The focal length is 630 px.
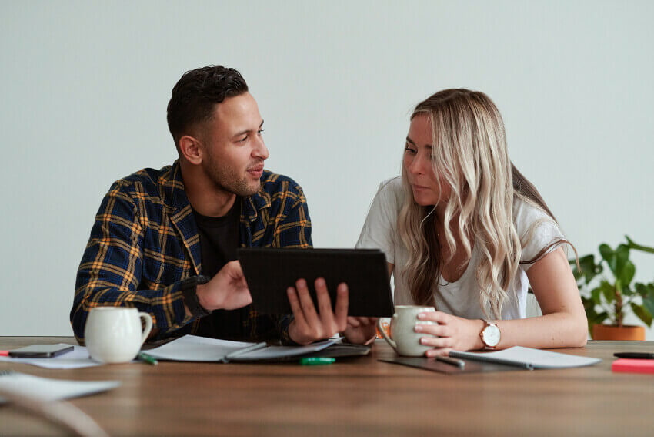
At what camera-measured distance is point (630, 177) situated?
3420 mm

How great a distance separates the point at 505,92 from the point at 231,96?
6.47 ft

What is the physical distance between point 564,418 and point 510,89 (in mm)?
2868

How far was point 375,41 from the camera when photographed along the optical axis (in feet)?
11.1

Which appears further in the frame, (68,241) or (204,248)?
(68,241)

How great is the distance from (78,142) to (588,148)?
272 cm

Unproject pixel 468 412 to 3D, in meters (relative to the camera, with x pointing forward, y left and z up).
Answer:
(0.79, -0.18, -0.24)

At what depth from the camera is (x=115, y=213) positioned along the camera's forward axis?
1.70 metres

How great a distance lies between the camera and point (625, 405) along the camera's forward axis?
33.4 inches

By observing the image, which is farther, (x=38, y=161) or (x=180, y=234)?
(x=38, y=161)

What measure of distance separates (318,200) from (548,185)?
4.12 ft

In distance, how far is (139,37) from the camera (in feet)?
11.0

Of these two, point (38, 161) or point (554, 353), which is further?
point (38, 161)

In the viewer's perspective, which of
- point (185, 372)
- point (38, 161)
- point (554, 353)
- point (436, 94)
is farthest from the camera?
point (38, 161)

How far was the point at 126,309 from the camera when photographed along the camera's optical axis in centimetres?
119

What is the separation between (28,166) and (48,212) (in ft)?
0.87

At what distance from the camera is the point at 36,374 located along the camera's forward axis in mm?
1031

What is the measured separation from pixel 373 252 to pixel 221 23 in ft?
8.47

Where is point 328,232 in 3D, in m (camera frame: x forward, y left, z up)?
(3.39, -0.01, -0.07)

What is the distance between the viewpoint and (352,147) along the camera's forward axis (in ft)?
11.1

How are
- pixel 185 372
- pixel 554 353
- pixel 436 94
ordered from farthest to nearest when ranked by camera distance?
1. pixel 436 94
2. pixel 554 353
3. pixel 185 372

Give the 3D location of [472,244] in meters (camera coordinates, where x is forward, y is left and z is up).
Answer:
(1.77, -0.41, -0.07)

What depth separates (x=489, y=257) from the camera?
164 centimetres
